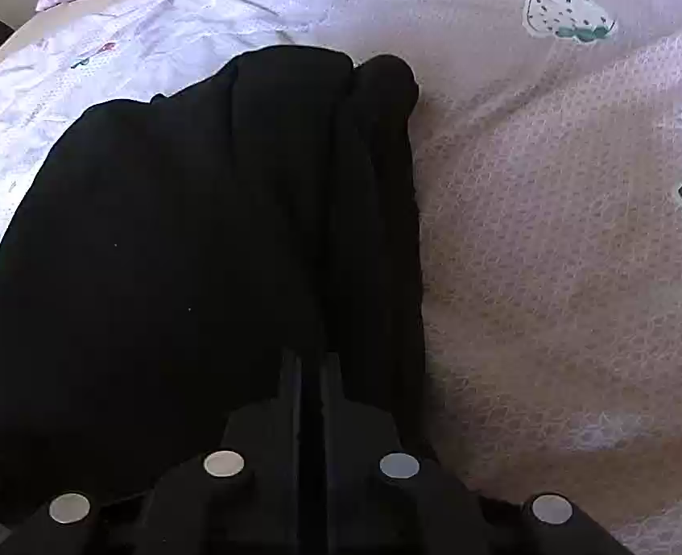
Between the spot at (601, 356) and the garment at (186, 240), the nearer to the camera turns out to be the spot at (601, 356).
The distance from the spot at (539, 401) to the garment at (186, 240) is 0.129 metres.
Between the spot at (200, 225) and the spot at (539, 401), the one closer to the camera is the spot at (539, 401).
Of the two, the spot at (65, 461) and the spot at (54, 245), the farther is the spot at (54, 245).
